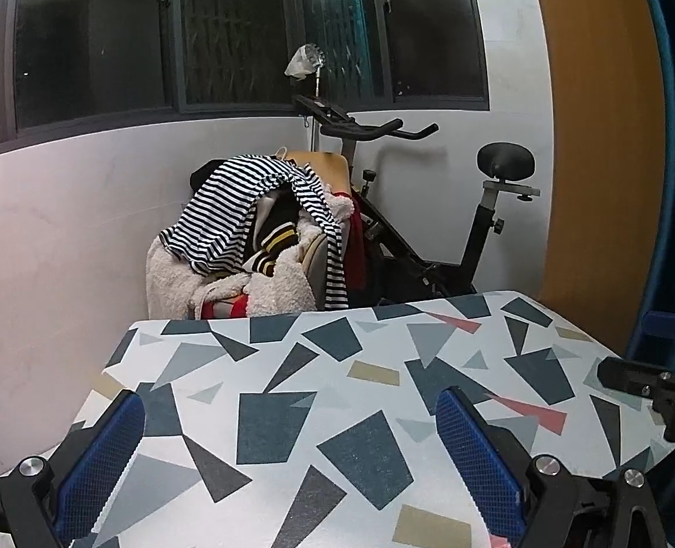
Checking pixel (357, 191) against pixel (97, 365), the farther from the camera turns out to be pixel (357, 191).
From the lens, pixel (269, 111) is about 1596 mm away.
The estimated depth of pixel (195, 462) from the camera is 382 mm.
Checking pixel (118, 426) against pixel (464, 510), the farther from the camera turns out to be pixel (464, 510).
